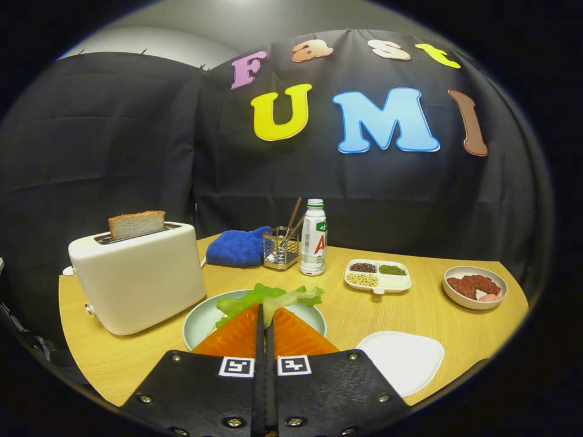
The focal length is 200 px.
* **the toaster @ (136, 276) camera depth:** 20.3 centimeters.
* **the plate @ (194, 328) camera range:** 22.9 centimeters.
* **the wooden table @ (419, 315) distance to camera:** 26.8 centimeters.
* **the spot at (242, 240) vs the spot at (334, 144) closest:** The spot at (242, 240).
* **depth of the spot at (364, 206):** 64.7 centimeters.
* **camera-to-spot at (354, 326) distance:** 27.3 centimeters.
